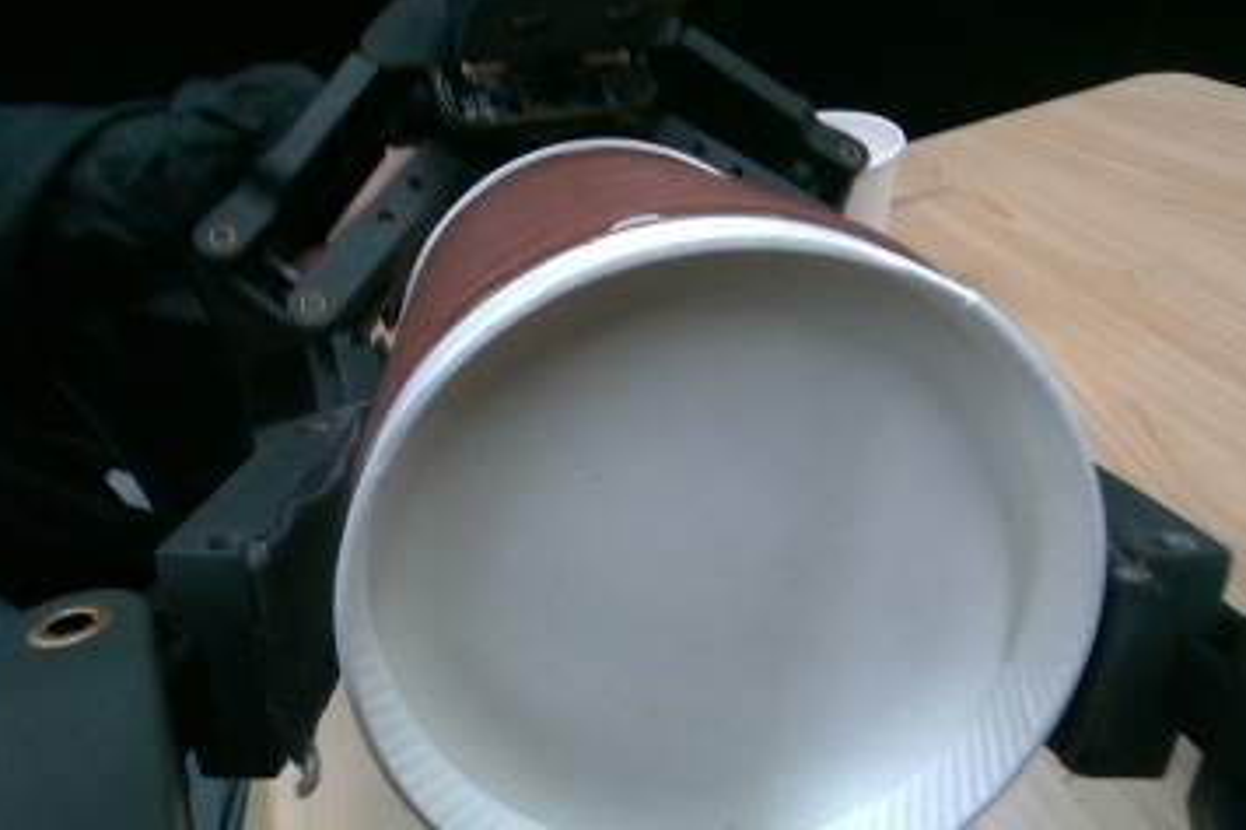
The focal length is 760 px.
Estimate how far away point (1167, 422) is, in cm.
28.5
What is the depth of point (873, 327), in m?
0.062
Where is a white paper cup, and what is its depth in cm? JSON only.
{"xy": [719, 576], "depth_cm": 7.0}
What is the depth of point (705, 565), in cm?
6.9
